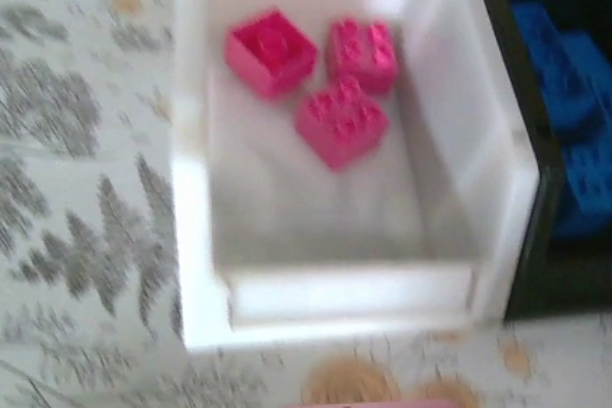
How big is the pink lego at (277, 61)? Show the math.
Physical size ≈ 3.7 cm
Opposite edges: (241, 25), (300, 84)
Size in pixels = √((300 - 241)² + (84 - 25)²) = 83 px
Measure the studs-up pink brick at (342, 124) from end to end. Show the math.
Physical size ≈ 3.6 cm
Opposite edges: (316, 93), (367, 152)
Size in pixels = √((367 - 316)² + (152 - 93)²) = 78 px
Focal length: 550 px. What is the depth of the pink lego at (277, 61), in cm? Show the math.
Depth = focal length × physical size / size in pixels = 550 × 3.7 / 83 = 24.5 cm
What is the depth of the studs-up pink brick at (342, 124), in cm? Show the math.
Depth = focal length × physical size / size in pixels = 550 × 3.6 / 78 = 25.4 cm
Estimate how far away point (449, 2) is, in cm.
23.3
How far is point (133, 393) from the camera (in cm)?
19.7
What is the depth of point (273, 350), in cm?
21.8
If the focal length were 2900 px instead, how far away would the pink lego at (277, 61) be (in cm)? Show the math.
Depth = focal length × physical size / size in pixels = 2900 × 3.7 / 83 = 129.3 cm
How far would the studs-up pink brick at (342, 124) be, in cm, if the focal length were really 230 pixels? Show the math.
Depth = focal length × physical size / size in pixels = 230 × 3.6 / 78 = 10.6 cm
